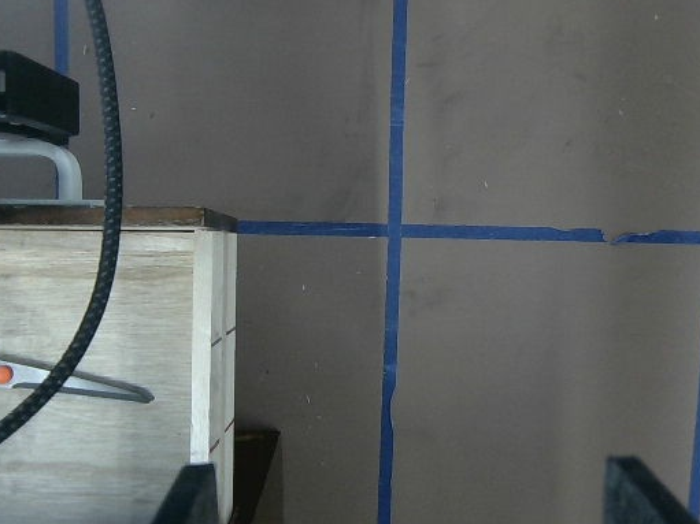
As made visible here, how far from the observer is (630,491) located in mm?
131

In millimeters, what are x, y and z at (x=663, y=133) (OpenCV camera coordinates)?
(224, -92, 448)

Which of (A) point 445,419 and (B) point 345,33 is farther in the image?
(A) point 445,419

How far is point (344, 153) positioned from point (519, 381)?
0.211 meters

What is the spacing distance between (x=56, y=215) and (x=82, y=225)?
12 millimetres

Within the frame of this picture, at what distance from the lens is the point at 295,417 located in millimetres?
477

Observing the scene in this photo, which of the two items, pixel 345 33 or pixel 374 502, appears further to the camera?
pixel 374 502

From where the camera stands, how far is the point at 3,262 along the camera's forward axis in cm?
35.8

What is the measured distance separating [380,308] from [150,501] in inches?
7.82

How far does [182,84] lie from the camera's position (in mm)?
448

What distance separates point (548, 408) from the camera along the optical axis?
47.4 cm

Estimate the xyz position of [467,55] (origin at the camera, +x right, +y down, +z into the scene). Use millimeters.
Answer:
(83, -146, 443)

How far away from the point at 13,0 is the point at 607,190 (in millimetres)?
442

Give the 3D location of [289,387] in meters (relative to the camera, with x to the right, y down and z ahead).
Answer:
(-0.045, 0.093, 0.474)

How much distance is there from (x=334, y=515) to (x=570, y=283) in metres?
0.247

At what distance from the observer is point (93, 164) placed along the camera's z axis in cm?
45.6

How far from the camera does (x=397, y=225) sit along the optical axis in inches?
18.05

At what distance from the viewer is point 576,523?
0.485 metres

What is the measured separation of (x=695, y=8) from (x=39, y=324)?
0.473 m

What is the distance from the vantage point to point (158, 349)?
35.6cm

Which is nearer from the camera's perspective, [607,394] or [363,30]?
[363,30]
